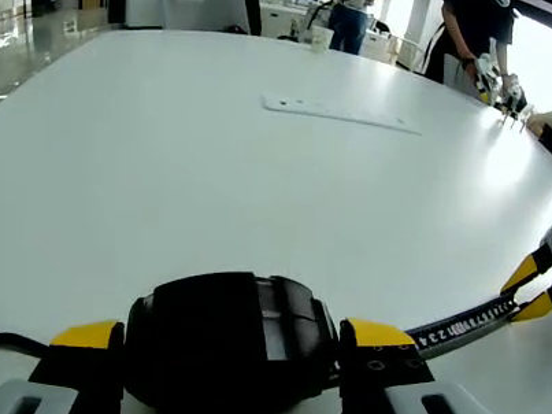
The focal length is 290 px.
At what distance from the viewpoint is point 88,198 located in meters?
0.210

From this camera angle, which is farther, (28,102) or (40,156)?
(28,102)

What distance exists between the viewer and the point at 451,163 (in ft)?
1.399

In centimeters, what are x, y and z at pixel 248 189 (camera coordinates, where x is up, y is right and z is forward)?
(1.6, -2.5, 26.5)

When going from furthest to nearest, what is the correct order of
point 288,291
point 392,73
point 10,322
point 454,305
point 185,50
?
point 392,73 → point 185,50 → point 454,305 → point 10,322 → point 288,291

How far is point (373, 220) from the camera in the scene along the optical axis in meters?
0.272

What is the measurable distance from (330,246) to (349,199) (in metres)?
0.073

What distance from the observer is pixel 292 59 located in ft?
2.256

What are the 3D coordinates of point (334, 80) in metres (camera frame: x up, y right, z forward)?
(0.292, 0.144, 0.618)

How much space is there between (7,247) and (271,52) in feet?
2.489

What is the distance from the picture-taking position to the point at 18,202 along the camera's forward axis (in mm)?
183

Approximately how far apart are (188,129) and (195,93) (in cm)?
11.8

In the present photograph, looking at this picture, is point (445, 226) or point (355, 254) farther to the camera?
point (445, 226)

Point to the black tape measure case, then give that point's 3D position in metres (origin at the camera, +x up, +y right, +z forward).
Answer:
(226, 346), at (-0.039, -0.013, 0.074)

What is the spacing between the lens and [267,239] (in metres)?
0.226

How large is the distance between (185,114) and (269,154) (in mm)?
129

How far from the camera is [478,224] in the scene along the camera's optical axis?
0.313m

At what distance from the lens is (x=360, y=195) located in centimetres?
29.8
